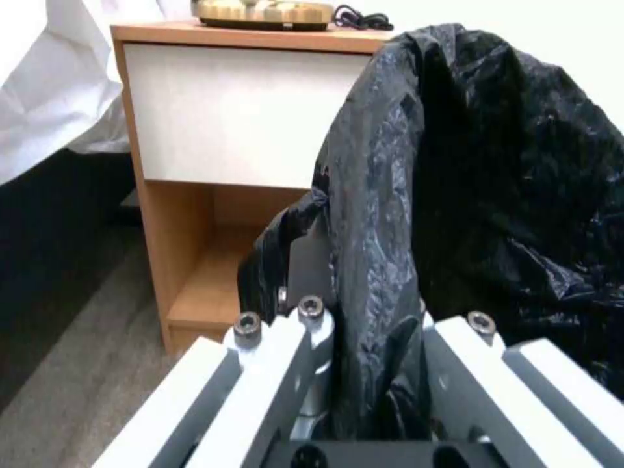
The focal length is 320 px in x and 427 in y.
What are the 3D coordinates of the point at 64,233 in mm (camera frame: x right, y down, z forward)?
(-377, 2, 480)

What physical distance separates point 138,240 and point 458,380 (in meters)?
0.972

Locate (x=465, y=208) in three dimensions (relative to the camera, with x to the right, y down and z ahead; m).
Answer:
(0.091, -0.011, 0.187)

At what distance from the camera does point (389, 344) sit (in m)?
0.086

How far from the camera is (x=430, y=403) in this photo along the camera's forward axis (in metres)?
0.090

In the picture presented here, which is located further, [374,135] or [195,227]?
[195,227]

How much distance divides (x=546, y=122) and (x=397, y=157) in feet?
0.395

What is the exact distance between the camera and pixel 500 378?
0.070 meters

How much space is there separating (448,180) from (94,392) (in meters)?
0.638

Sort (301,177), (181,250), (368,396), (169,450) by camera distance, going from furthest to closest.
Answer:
(181,250) → (301,177) → (368,396) → (169,450)

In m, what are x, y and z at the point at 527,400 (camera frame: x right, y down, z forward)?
(0.045, 0.026, 0.065)

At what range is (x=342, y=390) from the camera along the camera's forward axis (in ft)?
0.309

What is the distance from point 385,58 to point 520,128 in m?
0.095

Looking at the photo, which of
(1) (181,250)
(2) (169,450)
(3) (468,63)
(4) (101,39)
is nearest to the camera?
(2) (169,450)

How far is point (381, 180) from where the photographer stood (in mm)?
100

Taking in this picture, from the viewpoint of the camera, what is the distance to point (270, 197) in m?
0.830

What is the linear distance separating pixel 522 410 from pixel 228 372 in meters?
0.067

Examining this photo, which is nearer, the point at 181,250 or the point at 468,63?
the point at 468,63

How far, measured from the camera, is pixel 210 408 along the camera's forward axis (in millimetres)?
76

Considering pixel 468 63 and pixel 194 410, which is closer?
pixel 194 410

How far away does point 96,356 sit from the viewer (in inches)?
23.94

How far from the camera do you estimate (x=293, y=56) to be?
16.15 inches
